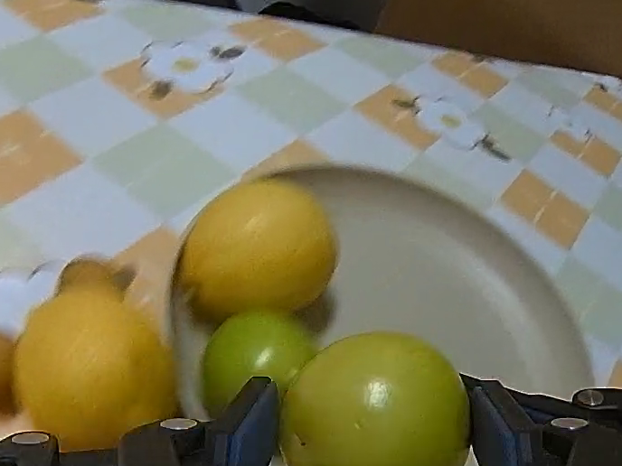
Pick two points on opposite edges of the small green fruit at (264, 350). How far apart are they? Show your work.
Real size: about 4.2 cm
Endpoints: (200, 374), (312, 333)
Size in the image = sqrt((312 - 200)^2 + (374 - 333)^2) = 119 px
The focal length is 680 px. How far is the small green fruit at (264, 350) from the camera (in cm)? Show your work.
Depth = focal length * real size / size in the image = 680 * 4.2 / 119 = 24.0 cm
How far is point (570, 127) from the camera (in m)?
0.525
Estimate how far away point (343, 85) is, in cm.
44.9
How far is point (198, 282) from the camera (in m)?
0.254
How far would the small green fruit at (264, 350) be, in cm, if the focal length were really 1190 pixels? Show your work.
Depth = focal length * real size / size in the image = 1190 * 4.2 / 119 = 42.0 cm
